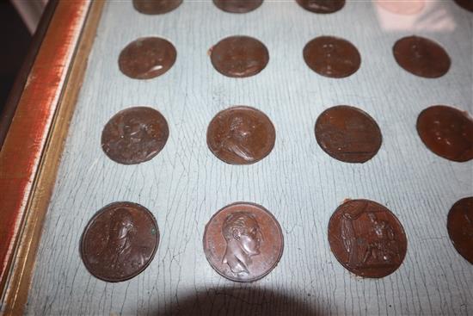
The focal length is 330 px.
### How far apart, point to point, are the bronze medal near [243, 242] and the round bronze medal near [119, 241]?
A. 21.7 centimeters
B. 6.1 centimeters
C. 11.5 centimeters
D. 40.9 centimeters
B.

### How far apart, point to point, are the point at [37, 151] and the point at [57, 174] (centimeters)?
1.6 centimeters

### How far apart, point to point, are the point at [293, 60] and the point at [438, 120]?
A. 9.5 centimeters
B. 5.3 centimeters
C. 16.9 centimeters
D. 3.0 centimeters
A.

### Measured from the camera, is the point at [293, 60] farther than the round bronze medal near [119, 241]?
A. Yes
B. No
A.

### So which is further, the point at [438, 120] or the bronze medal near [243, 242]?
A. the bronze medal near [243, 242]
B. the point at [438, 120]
B.

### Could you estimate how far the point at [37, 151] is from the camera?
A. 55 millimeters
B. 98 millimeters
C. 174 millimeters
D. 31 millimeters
C.

